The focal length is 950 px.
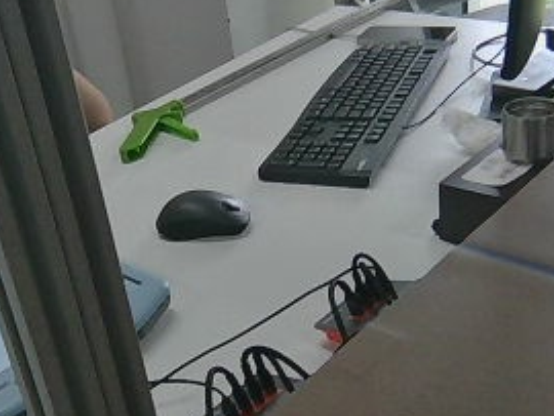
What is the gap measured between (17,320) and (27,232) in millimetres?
45

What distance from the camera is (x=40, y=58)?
416 millimetres

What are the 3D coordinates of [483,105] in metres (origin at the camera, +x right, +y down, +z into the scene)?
(0.267, -0.133, 1.282)

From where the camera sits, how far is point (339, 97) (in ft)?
4.425

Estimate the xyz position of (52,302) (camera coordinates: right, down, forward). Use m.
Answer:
(-0.108, 0.045, 0.450)

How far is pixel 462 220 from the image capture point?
38.59 inches

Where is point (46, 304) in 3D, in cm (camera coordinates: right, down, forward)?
(-11.1, 4.6, 45.0)

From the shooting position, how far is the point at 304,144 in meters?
1.224

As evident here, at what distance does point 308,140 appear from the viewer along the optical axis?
1235mm

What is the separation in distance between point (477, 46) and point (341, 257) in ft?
2.090

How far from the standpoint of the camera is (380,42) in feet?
5.120

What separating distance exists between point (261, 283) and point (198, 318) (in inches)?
3.25

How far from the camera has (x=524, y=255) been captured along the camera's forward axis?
0.789 meters

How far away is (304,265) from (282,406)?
358mm

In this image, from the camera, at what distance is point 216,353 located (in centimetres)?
87.2

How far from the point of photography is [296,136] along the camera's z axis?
1.246 m
